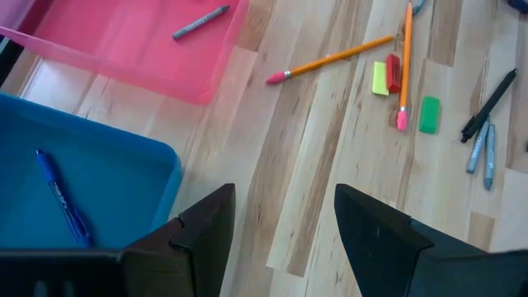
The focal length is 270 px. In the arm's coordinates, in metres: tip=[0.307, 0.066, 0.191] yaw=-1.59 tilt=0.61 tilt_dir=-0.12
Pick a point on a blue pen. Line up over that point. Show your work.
Blue pen: pixel (77, 227)
Going straight down, the gripper lands at: (263, 213)
Offset right in the image ~ -0.200 m
Offset up in the image ~ -0.016 m
Image right, in the arm's axes = (cos(yaw), sin(yaw)) = (cos(-1.59), sin(-1.59)) = (-0.019, -1.000)
Image up, in the arm's axes = (-sin(yaw), cos(yaw)) = (1.000, -0.019)
Move = offset right * image right + offset up * image up = -0.200 * (-0.019, -1.000) + (-0.016) * (1.000, -0.019) = (-0.012, 0.200) m
Goal = tip + move = (0.307, 0.066) + (-0.012, 0.200) = (0.295, 0.266) m
Distance to move = sqrt((-0.012)**2 + 0.200**2) = 0.200 m
Lined up before moving (within 0.02 m)? 0.200 >= 0.02, so no
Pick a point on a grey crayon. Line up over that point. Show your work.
Grey crayon: pixel (190, 28)
Going straight down, the gripper lands at: (263, 213)
Offset right in the image ~ -0.097 m
Offset up in the image ~ 0.234 m
Image right, in the arm's axes = (cos(yaw), sin(yaw)) = (cos(-1.59), sin(-1.59)) = (-0.019, -1.000)
Image up, in the arm's axes = (-sin(yaw), cos(yaw)) = (1.000, -0.019)
Move = offset right * image right + offset up * image up = -0.097 * (-0.019, -1.000) + 0.234 * (1.000, -0.019) = (0.236, 0.093) m
Goal = tip + move = (0.307, 0.066) + (0.236, 0.093) = (0.543, 0.159) m
Distance to move = sqrt(0.236**2 + 0.093**2) = 0.254 m
Lined up before moving (within 0.02 m)? 0.254 >= 0.02, so no
